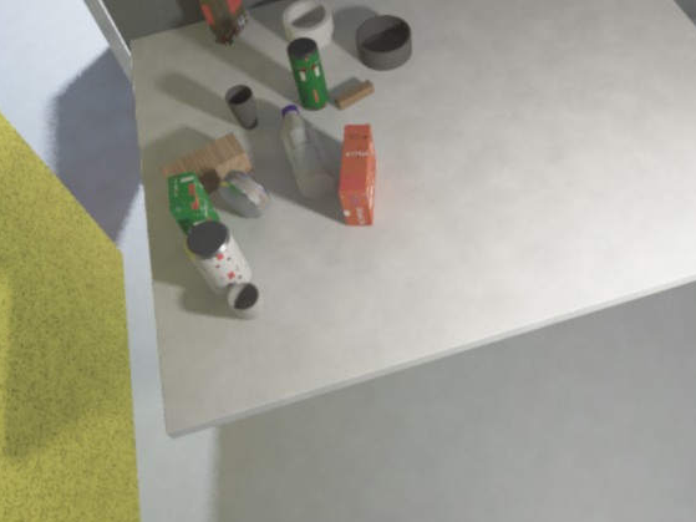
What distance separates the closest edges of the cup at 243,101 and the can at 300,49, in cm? 7.7 cm.
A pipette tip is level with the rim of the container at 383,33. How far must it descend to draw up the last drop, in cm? 3.7 cm.
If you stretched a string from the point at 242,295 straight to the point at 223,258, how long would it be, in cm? 8.8 cm.
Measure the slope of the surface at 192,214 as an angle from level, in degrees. 90°.
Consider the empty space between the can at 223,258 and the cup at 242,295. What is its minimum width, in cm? 1.2 cm.
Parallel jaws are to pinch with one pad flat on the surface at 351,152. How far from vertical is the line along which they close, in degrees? 0°.
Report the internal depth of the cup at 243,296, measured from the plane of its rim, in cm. 4.0 cm.
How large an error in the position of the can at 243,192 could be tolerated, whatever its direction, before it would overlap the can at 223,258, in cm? 7.1 cm.
